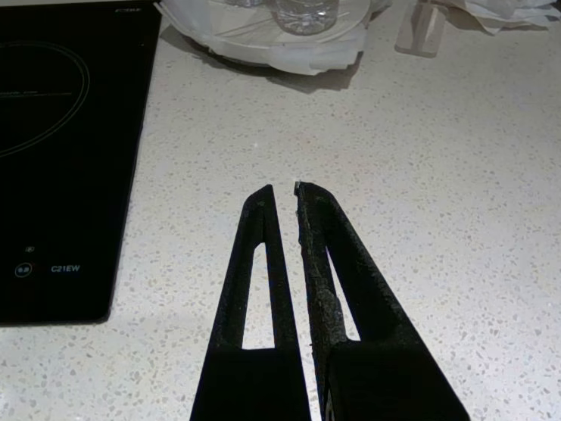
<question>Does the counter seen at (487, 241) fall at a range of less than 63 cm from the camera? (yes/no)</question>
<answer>Yes</answer>
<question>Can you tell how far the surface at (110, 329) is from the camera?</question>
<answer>About 33.2 cm.</answer>
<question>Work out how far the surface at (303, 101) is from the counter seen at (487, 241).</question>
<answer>Approximately 21.4 cm.</answer>
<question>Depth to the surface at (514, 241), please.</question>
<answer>It's about 38.5 cm away.</answer>
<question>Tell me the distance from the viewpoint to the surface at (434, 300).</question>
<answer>I'd estimate 35.2 cm.</answer>
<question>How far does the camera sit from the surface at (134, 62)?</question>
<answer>Looks like 51.6 cm.</answer>
